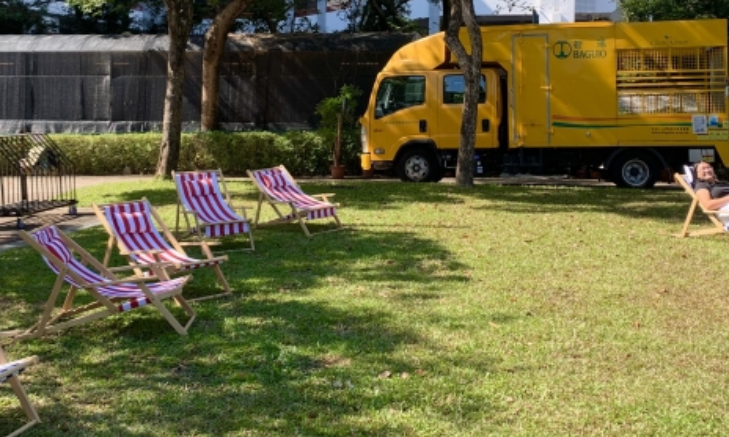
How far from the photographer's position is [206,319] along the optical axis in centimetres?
713

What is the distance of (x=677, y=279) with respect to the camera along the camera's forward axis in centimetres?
860

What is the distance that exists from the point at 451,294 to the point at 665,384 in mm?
2650

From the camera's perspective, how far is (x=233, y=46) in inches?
912

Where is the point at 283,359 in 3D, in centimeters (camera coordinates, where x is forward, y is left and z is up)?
(600, 51, -88)

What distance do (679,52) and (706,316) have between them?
11.0 m

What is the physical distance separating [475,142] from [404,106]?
6.17 feet

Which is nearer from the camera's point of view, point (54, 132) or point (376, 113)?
point (376, 113)

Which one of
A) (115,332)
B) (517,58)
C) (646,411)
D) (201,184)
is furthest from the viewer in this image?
(517,58)

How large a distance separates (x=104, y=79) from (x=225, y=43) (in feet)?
12.9

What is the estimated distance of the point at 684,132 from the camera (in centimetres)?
1725

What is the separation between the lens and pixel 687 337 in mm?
6533

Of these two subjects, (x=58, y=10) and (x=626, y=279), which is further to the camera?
(x=58, y=10)

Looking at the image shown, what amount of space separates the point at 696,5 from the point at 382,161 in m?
12.6

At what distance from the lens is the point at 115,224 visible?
26.5 feet

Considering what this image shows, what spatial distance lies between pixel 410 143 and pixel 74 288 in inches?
478

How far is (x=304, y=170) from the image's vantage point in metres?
21.4

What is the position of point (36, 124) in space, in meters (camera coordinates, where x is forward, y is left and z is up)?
(24.06, 8.41, 2.40)

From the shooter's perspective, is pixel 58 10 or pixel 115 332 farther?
pixel 58 10

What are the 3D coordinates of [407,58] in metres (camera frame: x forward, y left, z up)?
(18.56, -0.85, 3.14)

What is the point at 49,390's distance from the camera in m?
5.47

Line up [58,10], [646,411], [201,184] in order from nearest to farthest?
[646,411] < [201,184] < [58,10]

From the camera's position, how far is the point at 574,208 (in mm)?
14140
